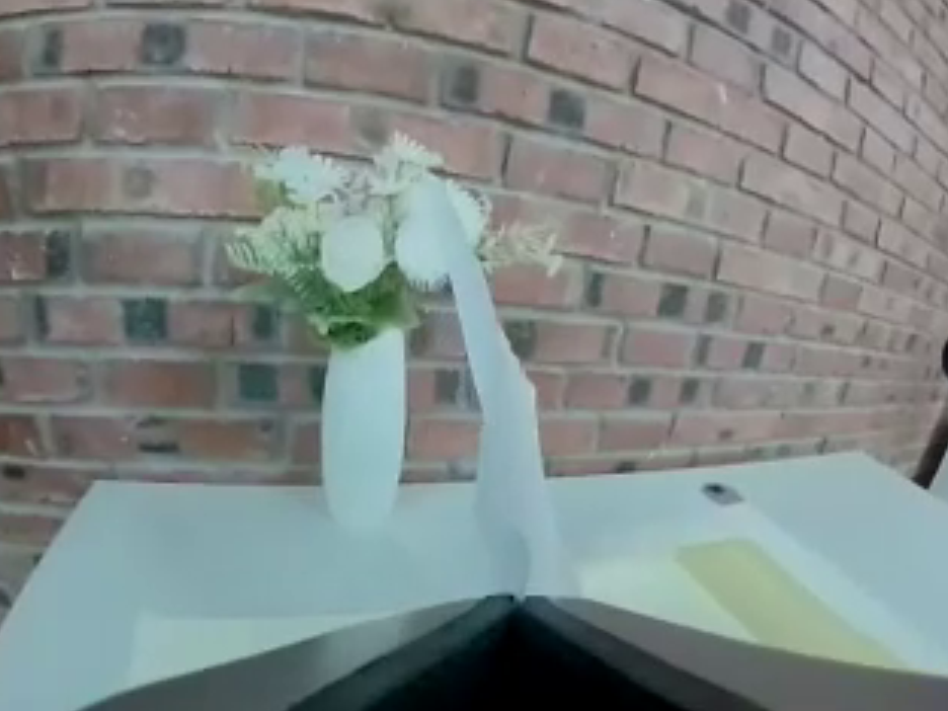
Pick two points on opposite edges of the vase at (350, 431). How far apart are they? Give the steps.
Physical span ~ 7.1 cm
Opposite edges: (320, 431), (405, 431)
Span in pixels = 405 - 320 = 85 px
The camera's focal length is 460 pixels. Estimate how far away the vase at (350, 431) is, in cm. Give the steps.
Distance from the camera = focal length * physical span / span in pixels = 460 * 7.1 / 85 = 38.4 cm
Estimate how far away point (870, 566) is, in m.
0.440
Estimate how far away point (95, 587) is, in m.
0.263
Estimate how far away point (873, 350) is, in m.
0.730
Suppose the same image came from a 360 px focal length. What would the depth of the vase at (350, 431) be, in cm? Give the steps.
Distance from the camera = focal length * physical span / span in pixels = 360 * 7.1 / 85 = 30.1 cm
